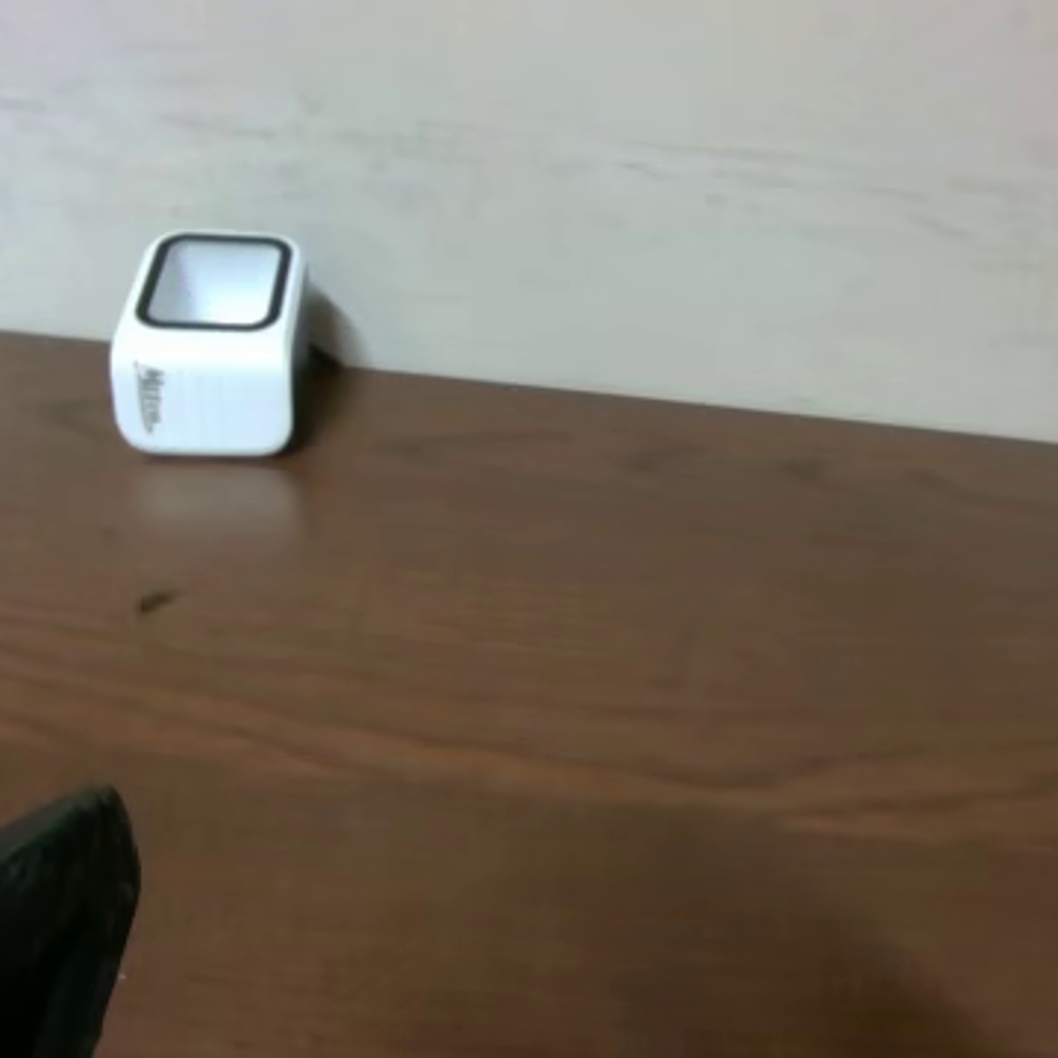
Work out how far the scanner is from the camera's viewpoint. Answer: 18.5 inches
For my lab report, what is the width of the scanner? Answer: 3.6 inches
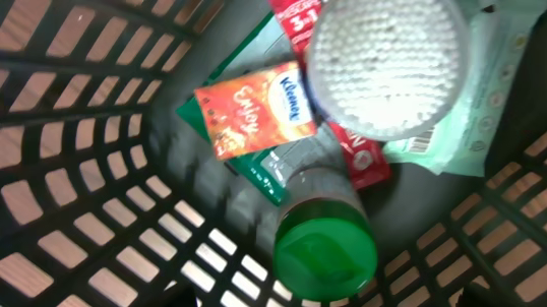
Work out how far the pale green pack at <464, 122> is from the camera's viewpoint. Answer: 9.4 inches
